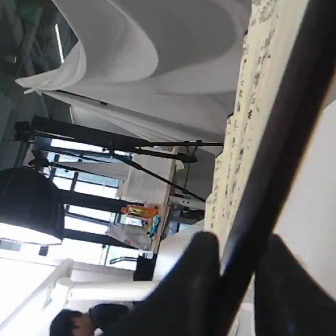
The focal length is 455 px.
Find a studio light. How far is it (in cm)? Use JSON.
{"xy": [5, 205], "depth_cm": 328.9}
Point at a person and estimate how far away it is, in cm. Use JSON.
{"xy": [75, 327], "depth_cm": 241.0}
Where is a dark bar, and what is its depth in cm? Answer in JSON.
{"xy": [281, 125], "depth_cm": 9.0}
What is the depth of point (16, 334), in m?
0.485
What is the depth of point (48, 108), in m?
6.521
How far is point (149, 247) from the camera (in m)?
2.740
